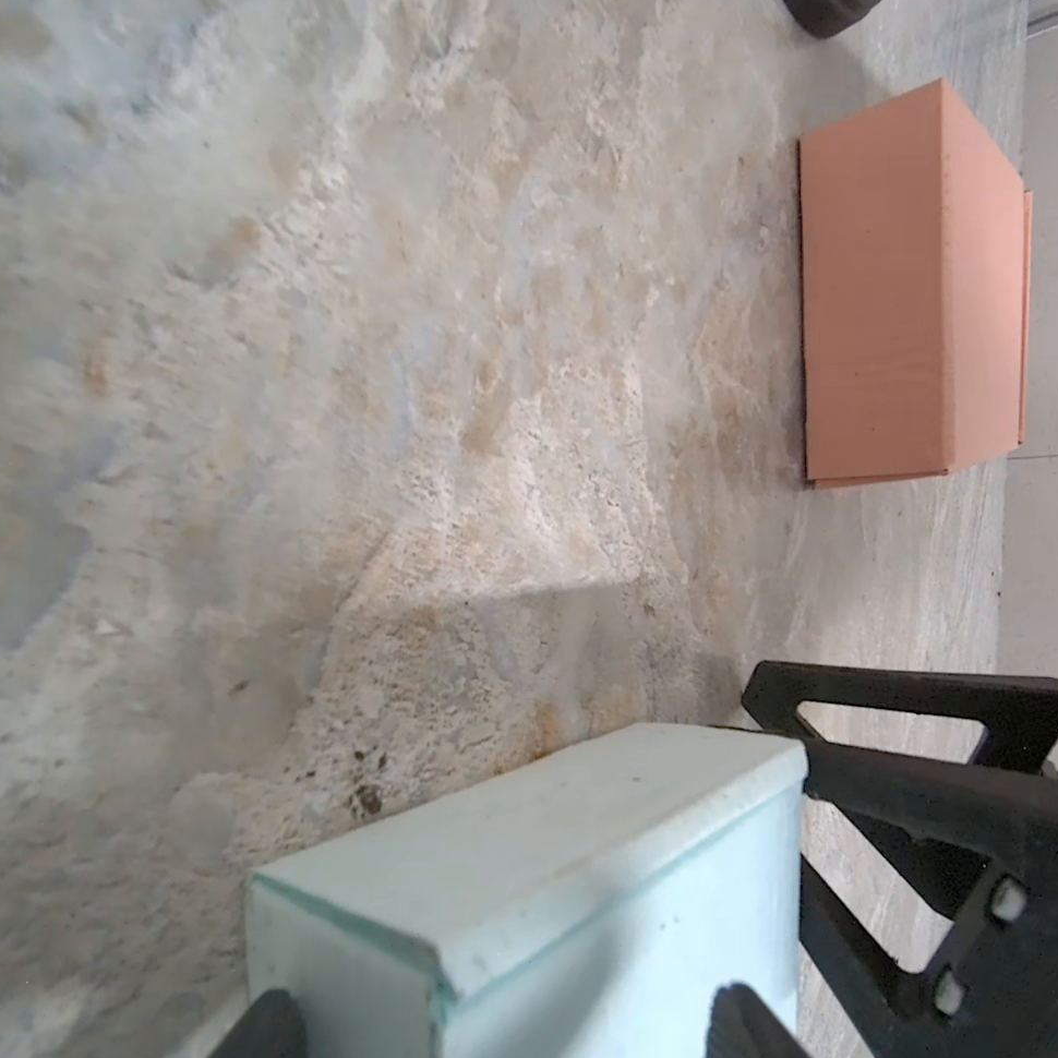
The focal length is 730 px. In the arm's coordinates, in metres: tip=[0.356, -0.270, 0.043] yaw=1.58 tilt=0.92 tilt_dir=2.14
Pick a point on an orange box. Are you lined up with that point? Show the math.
Orange box: pixel (915, 201)
Where the gripper would land if it went straight down: (499, 1028)
Offset right in the picture ~ 0.170 m
Offset up in the picture ~ 0.156 m
Picture right, in the arm's axes = (cos(yaw), sin(yaw)) = (cos(1.58), sin(1.58)) = (-0.009, 1.000)
Picture up, in the arm's axes = (-sin(yaw), cos(yaw)) = (-1.000, -0.009)
Move = offset right * picture right + offset up * picture up = 0.170 * (-0.009, 1.000) + 0.156 * (-1.000, -0.009) = (-0.158, 0.169) m
New position = tip + move = (0.356, -0.270) + (-0.158, 0.169) = (0.198, -0.101) m
Distance to move = sqrt((-0.158)**2 + 0.169**2) = 0.231 m
Lined up (within 0.02 m)? 0.231 >= 0.02, so no
